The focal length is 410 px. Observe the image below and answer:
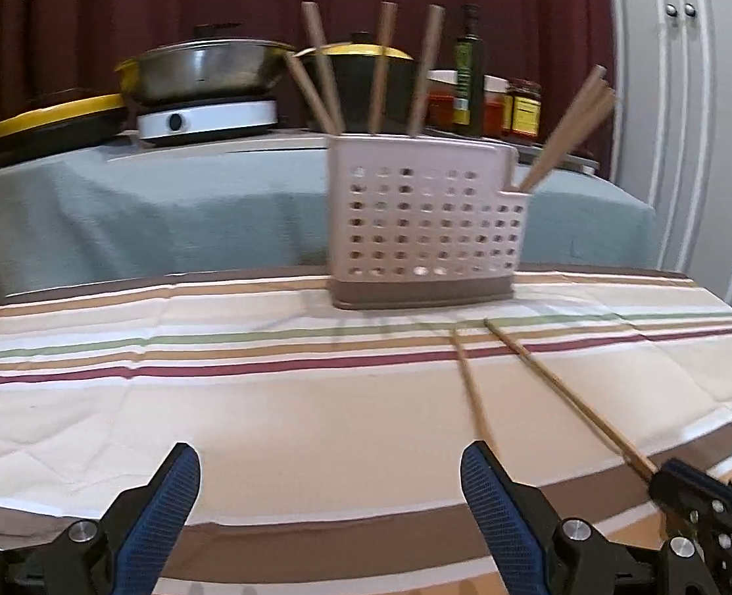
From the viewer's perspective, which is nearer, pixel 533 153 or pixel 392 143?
pixel 392 143

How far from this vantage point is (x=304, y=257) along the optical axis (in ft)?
1.817

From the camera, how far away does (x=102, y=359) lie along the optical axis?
263 millimetres

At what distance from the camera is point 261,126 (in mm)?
639

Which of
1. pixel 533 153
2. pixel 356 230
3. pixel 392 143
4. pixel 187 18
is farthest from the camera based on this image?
pixel 187 18

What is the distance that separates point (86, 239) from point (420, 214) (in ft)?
1.547

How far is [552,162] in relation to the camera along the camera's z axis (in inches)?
12.98

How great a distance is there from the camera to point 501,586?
131 mm

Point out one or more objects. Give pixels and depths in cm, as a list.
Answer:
- perforated utensil caddy (423, 235): 34.1 cm

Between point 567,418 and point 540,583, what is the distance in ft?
0.646

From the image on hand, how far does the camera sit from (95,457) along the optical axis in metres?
0.177

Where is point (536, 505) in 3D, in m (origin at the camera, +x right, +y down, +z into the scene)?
(0.042, 0.048, 0.081)

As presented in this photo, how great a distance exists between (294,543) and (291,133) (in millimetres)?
658

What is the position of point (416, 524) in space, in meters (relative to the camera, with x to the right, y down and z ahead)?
(0.025, 0.101, 0.162)

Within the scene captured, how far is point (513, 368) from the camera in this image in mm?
282

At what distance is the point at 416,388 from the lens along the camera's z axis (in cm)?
25.7

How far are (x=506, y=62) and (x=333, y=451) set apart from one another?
114.3 centimetres

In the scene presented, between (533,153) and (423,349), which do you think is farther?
(533,153)
